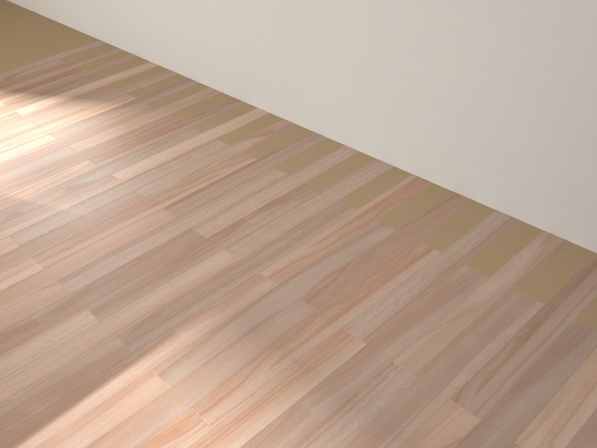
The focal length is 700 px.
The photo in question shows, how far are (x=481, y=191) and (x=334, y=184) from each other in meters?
0.50

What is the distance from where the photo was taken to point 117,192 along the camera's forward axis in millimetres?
2492

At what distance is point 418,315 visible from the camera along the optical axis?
1850mm

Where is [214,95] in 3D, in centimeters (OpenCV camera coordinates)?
(-37, -58, 310)

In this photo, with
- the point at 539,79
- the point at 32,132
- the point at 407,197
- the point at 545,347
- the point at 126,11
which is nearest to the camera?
the point at 545,347

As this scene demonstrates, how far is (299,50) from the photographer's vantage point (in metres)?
2.57

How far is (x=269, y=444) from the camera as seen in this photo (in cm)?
158

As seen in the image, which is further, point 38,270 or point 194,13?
point 194,13

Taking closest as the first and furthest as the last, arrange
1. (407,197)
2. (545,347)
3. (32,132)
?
(545,347) → (407,197) → (32,132)

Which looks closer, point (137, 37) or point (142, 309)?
point (142, 309)

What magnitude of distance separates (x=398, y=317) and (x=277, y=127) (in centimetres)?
118

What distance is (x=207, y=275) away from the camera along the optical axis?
207 cm

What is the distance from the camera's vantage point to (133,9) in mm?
3391

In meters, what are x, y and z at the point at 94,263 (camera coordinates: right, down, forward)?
(-0.61, 0.11, 2.17)

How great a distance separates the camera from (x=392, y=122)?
2.37 metres

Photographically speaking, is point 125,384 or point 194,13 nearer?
point 125,384

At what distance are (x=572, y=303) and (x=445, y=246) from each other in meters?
0.40

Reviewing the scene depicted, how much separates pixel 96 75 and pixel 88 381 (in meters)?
2.02

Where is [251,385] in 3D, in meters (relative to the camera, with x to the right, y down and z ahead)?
(-0.11, 0.38, 1.72)

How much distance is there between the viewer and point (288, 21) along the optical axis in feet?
8.34

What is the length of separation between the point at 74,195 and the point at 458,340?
57.3 inches

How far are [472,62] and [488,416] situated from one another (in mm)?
995

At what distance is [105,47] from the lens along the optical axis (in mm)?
3721
